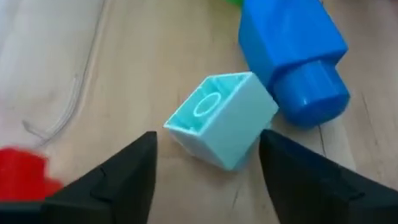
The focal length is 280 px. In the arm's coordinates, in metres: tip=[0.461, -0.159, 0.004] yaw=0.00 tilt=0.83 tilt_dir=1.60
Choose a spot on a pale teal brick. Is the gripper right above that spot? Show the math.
Pale teal brick: at (222, 120)
Going straight down, the gripper lands at: (211, 141)
Gap right in the image ≈ 0.003 m
Gap up in the image ≈ 0.003 m
Image right, in the arm's axes = (cos(yaw), sin(yaw)) = (cos(0.00), sin(0.00)) = (1.000, 0.000)
Image up, in the arm's axes = (-sin(yaw), cos(yaw)) = (0.000, 1.000)
Move = gap right × image right + gap up × image up = 0.003 × (1.000, 0.000) + 0.003 × (0.000, 1.000) = (0.003, 0.003) m
New position = tip + move = (0.461, -0.159) + (0.003, 0.003) = (0.464, -0.156) m
Distance to move = √(0.003² + 0.003²) = 0.004 m
Lined up (within 0.02 m)? 0.004 < 0.02, so yes
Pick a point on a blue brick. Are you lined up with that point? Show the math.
Blue brick: at (295, 51)
Going straight down, the gripper lands at: (211, 141)
Gap right in the image ≈ 0.034 m
Gap up in the image ≈ 0.031 m
Image right, in the arm's axes = (cos(yaw), sin(yaw)) = (cos(0.00), sin(0.00)) = (1.000, 0.000)
Image up, in the arm's axes = (-sin(yaw), cos(yaw)) = (0.000, 1.000)
Move = gap right × image right + gap up × image up = 0.034 × (1.000, 0.000) + 0.031 × (0.000, 1.000) = (0.034, 0.031) m
New position = tip + move = (0.461, -0.159) + (0.034, 0.031) = (0.495, -0.128) m
Distance to move = √(0.034² + 0.031²) = 0.046 m
Lined up (within 0.02 m)? 0.046 ≥ 0.02, so no
